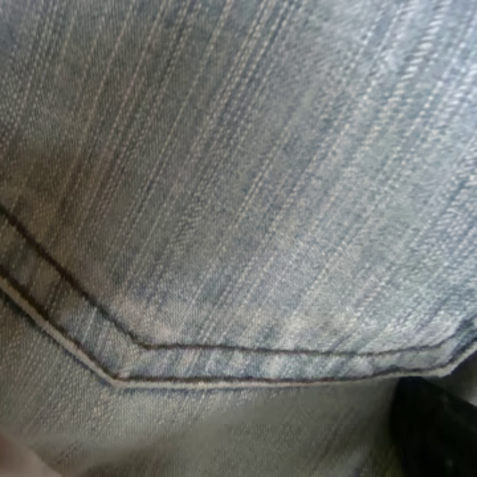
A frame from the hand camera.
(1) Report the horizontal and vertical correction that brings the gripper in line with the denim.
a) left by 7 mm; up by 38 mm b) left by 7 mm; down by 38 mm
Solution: a)
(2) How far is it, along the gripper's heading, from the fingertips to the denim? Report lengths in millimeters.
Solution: 9 mm
